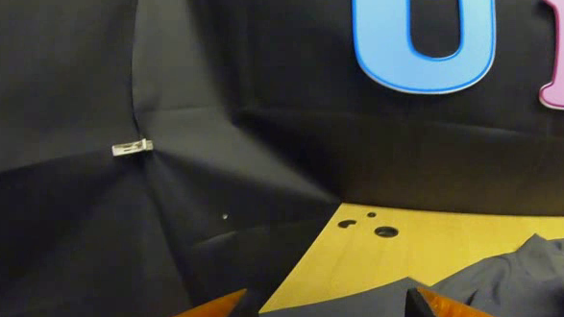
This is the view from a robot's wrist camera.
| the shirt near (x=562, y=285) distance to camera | 12.3 inches |
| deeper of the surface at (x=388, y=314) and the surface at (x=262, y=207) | the surface at (x=262, y=207) |
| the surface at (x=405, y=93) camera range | 22.4 inches |
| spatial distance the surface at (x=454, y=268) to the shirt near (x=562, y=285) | 8.5 inches |
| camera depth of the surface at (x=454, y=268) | 17.8 inches |
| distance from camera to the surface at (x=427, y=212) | 26.5 inches |
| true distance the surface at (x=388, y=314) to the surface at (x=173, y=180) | 21.0 inches |
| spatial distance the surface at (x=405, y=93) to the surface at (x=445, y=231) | 13.7 inches |
